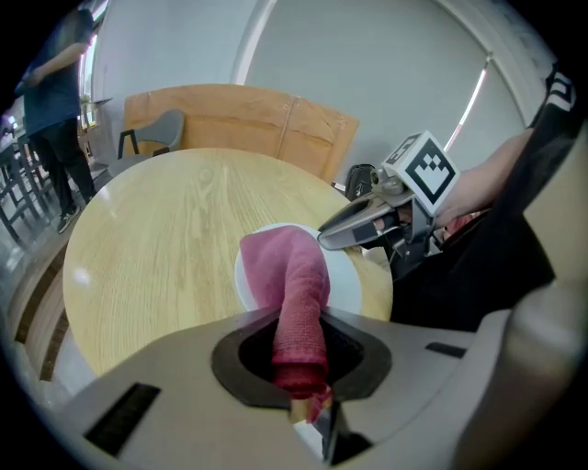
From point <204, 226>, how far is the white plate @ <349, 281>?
approximately 207 mm
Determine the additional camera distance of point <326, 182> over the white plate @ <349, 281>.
approximately 762 mm
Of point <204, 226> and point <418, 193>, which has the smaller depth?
point <418, 193>
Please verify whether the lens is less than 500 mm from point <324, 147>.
no
